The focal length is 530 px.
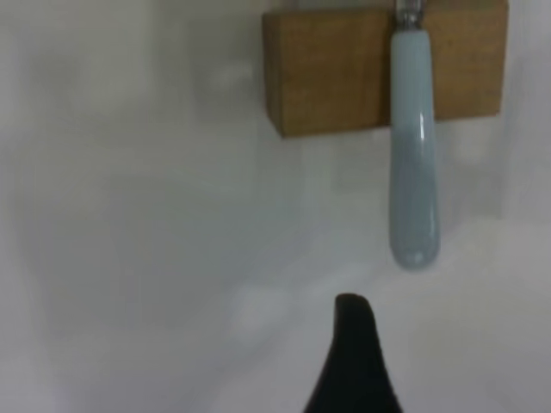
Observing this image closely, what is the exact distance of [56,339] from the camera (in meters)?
0.193

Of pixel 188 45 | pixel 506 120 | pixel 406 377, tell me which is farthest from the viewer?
pixel 406 377

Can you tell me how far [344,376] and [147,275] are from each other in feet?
0.398

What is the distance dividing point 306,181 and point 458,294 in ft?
0.268

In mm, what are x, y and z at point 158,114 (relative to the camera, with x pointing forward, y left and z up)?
(171, 40, 32)

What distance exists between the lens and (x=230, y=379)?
212 mm

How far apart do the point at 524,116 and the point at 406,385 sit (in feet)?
0.391

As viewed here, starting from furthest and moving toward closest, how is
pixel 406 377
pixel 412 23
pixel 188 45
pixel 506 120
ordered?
pixel 406 377 > pixel 506 120 > pixel 188 45 > pixel 412 23

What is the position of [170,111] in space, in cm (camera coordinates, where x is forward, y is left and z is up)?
(17.1, 3.6, 3.3)

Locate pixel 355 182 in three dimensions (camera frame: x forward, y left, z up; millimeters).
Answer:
(190, -27, 11)

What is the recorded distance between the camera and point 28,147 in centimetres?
16.8

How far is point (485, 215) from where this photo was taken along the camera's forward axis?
8.01 inches

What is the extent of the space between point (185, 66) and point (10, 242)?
0.083m

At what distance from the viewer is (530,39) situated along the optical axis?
0.182 meters

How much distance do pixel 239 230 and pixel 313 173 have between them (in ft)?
0.110

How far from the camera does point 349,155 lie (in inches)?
7.33

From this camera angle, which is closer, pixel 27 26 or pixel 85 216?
pixel 27 26

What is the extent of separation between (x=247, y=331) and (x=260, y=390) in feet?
0.094

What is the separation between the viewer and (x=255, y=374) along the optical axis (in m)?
0.213

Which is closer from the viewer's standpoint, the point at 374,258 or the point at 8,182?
the point at 8,182

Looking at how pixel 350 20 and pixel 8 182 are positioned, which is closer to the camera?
pixel 350 20

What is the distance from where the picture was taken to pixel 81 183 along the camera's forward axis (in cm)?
17.5

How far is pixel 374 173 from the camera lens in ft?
0.624
